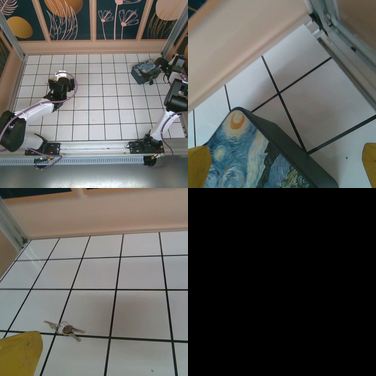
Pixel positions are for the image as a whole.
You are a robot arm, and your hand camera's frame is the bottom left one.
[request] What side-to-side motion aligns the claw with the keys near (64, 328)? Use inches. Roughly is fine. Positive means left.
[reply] 4
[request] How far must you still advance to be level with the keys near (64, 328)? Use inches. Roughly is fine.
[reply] 6
